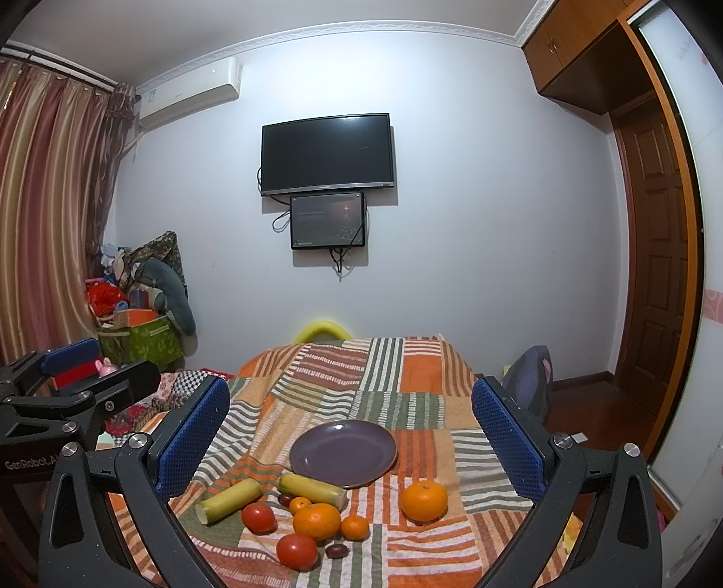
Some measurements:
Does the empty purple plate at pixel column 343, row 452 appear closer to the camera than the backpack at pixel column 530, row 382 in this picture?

yes

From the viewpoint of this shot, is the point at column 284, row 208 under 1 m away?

no

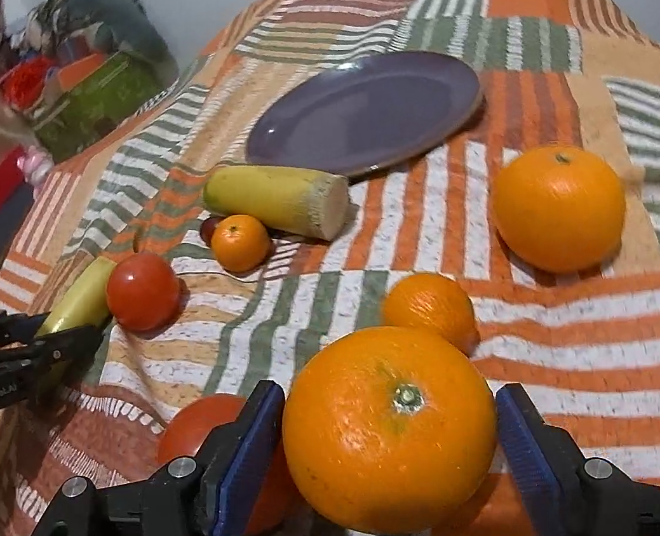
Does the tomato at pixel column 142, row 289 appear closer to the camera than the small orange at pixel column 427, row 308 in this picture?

no

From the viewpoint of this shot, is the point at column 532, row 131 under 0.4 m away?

yes

